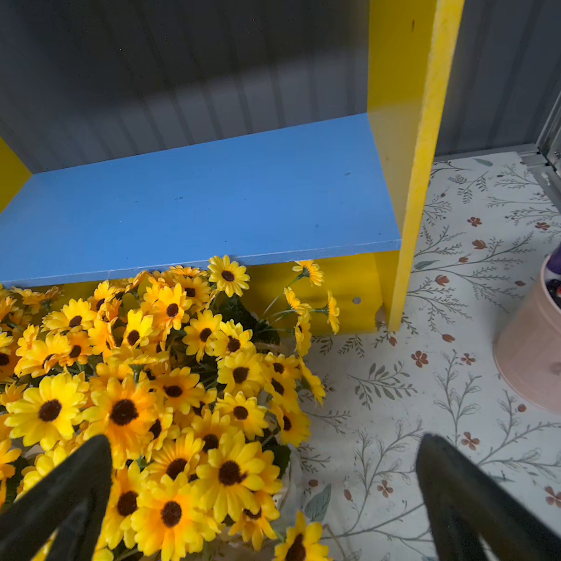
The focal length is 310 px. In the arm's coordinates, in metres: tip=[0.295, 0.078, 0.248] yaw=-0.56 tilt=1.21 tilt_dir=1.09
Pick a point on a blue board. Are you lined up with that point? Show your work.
Blue board: pixel (278, 195)
Going straight down, the gripper lands at: (328, 536)
Error right in the picture ≈ -0.010 m
Error up in the picture ≈ 0.250 m
Picture right, in the arm's axes = (cos(yaw), sin(yaw)) = (cos(-0.56), sin(-0.56)) = (0.847, -0.531)
Picture up, in the arm's axes = (-sin(yaw), cos(yaw)) = (0.531, 0.847)
Move = error right · picture right + error up · picture up = -0.010 · (0.847, -0.531) + 0.250 · (0.531, 0.847) = (0.124, 0.217) m
Target = tip + move = (0.295, 0.078) + (0.124, 0.217) = (0.419, 0.295) m
Distance to move = √(0.124² + 0.217²) = 0.250 m
Lined up (within 0.02 m)? 0.250 ≥ 0.02, so no
